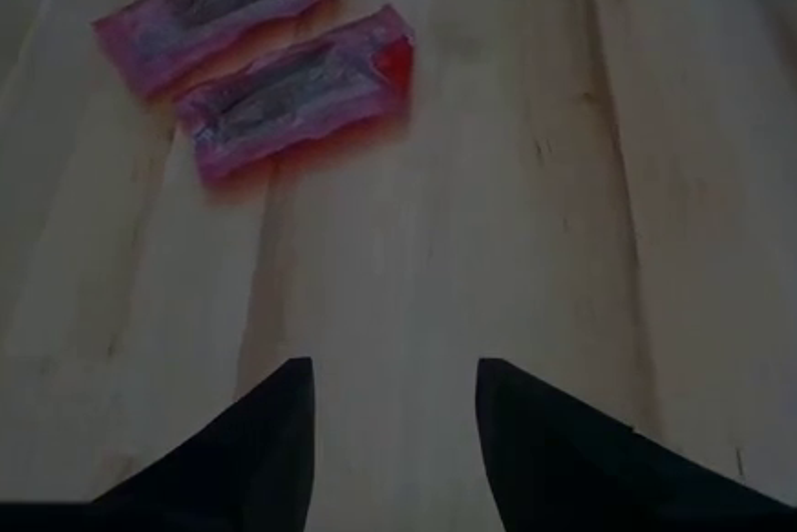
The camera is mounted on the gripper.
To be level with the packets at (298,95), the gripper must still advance 17 cm.
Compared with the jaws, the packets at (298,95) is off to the left.
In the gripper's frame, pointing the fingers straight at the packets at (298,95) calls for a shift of 3 cm left and 4 cm up.
